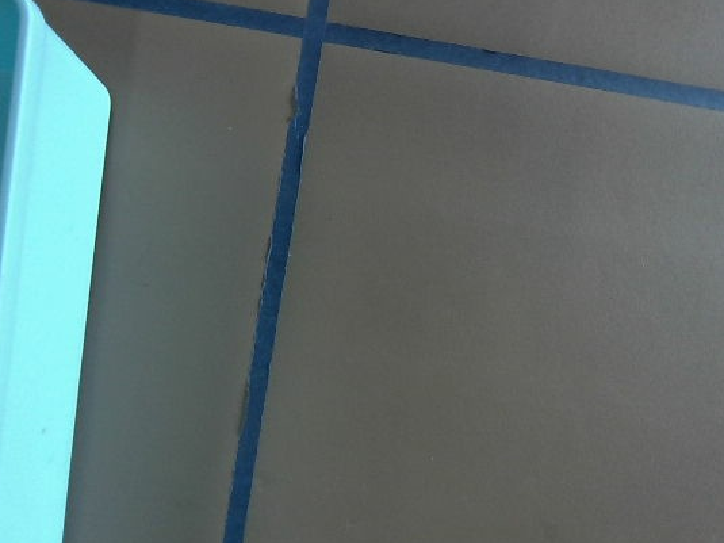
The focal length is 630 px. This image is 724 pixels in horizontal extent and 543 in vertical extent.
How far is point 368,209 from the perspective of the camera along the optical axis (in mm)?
315

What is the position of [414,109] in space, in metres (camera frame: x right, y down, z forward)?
(0.027, -0.082, 0.314)

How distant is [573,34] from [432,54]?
0.240 ft

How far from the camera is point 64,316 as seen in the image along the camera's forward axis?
0.275 metres

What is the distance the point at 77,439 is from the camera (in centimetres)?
31.5

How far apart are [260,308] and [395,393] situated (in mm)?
81

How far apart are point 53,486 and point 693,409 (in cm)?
31.7

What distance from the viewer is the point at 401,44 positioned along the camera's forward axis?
312 millimetres

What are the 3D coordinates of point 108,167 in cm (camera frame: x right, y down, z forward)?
(-12.5, -5.2, 31.0)

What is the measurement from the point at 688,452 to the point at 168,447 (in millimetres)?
267

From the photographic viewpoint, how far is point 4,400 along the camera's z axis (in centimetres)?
22.2

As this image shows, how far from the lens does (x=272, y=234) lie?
31.4cm

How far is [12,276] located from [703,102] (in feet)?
1.070

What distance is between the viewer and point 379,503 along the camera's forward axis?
0.322m

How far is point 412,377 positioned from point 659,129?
7.10 inches

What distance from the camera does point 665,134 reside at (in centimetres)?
31.9

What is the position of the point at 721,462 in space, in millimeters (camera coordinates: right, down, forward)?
(189, 100, 328)

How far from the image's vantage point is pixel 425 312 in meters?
0.319
